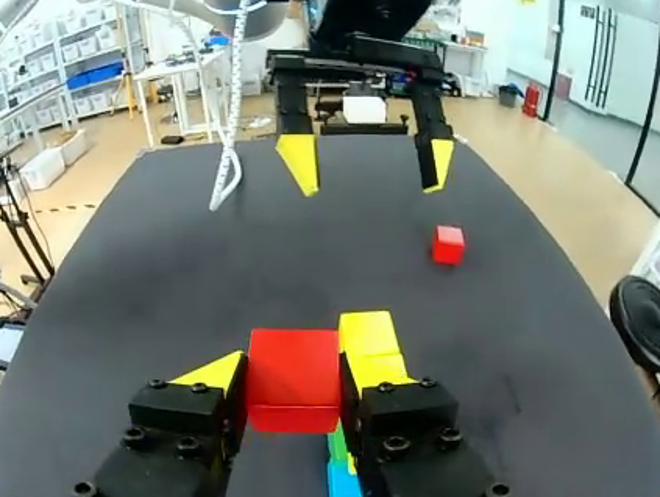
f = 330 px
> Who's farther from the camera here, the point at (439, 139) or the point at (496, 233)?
the point at (496, 233)
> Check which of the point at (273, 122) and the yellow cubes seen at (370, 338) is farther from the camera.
the point at (273, 122)
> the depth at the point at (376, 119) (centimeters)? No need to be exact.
roughly 244cm
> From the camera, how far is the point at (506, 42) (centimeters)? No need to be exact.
roughly 360cm
